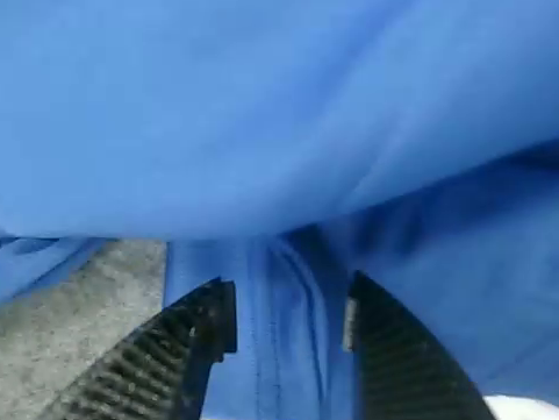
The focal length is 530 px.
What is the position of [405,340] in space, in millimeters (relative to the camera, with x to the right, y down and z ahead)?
(25, 26, 105)

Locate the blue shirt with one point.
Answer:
(285, 106)

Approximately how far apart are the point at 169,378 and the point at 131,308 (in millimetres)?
67

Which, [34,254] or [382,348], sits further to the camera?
[34,254]

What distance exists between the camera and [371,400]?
8.9 centimetres

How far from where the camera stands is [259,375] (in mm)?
145

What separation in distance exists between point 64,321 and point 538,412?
0.140 meters

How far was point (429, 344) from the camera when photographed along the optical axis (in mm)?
104

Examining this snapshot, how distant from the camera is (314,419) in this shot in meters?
0.148

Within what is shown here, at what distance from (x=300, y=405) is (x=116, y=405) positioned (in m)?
0.072

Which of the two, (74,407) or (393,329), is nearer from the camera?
(74,407)

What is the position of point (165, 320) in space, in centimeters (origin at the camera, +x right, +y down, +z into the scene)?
(-2.4, 2.3, 10.8)

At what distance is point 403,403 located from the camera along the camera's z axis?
0.089m

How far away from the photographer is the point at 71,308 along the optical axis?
0.512ft

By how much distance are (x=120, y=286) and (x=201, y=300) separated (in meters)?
0.049

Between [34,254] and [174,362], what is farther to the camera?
[34,254]

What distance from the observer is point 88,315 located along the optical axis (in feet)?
0.512

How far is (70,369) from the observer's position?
0.158 metres
